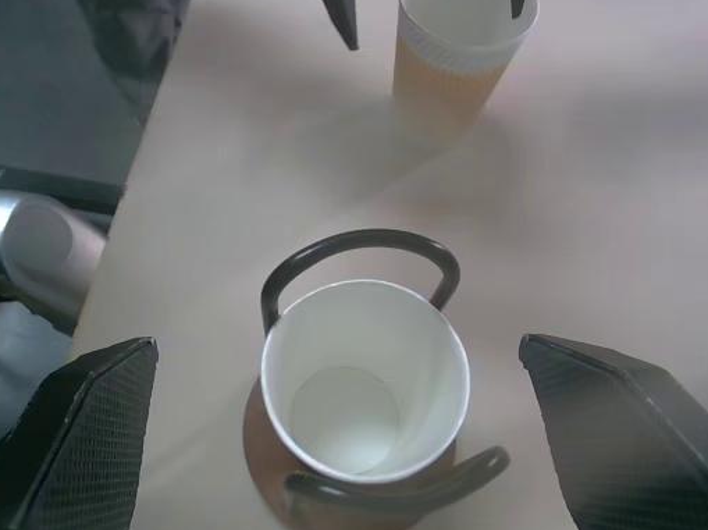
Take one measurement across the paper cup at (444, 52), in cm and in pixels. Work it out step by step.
Actual span ~ 6.0 cm
Edges: (397, 50), (511, 57)
Apparent span = sqrt((511 - 397)**2 + (57 - 50)**2) = 114 px
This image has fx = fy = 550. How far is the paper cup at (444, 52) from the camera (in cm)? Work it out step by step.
Depth = focal length * actual span / apparent span = 550 * 6.0 / 114 = 28.9 cm
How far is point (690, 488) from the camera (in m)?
0.06
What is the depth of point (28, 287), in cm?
44.8
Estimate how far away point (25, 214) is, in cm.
44.6
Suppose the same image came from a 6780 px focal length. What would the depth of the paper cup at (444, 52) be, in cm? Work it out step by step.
Depth = focal length * actual span / apparent span = 6780 * 6.0 / 114 = 356.8 cm
